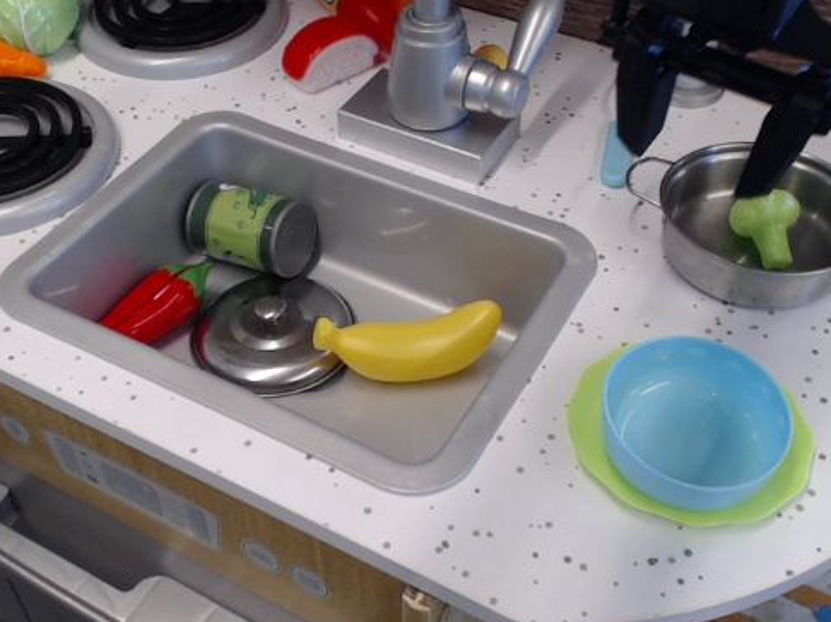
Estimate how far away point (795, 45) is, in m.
0.362
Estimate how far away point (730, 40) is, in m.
0.367
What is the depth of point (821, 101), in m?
0.369
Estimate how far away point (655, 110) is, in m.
0.424
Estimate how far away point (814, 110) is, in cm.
36.5
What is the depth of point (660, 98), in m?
0.422
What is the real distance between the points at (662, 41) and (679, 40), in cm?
0.7
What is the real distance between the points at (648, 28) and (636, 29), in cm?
0.5
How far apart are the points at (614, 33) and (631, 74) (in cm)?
1.8
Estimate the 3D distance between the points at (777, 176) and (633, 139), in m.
0.058
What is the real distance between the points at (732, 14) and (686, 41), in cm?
3.1
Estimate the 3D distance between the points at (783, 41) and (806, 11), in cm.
2.5
